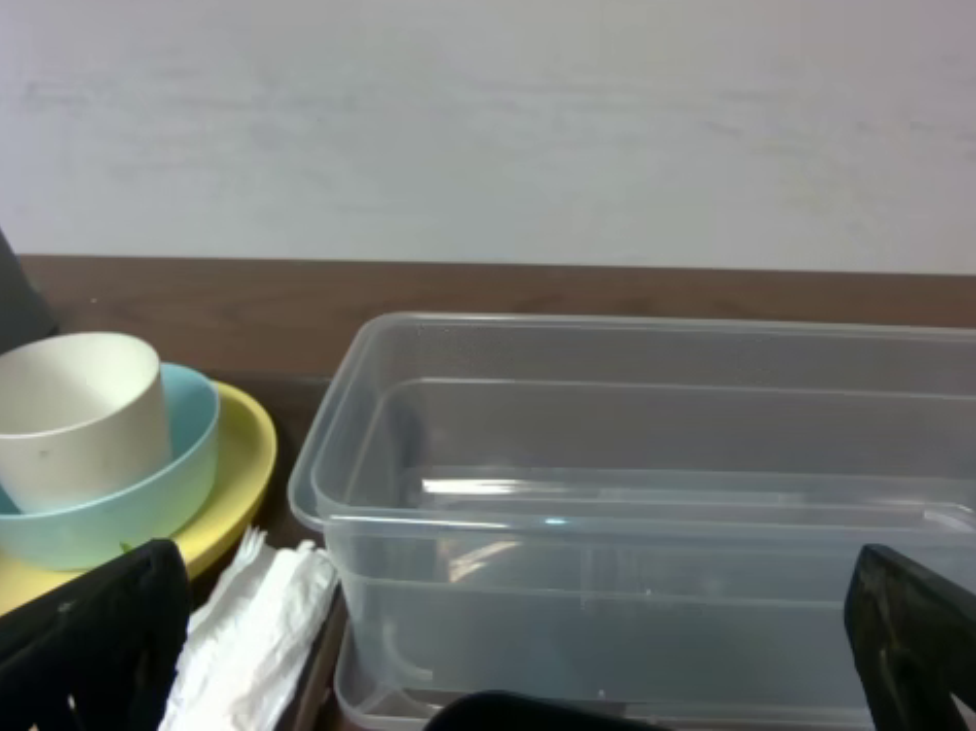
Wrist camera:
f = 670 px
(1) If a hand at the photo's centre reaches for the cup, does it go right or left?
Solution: Left.
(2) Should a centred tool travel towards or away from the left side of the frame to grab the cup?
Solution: Towards.
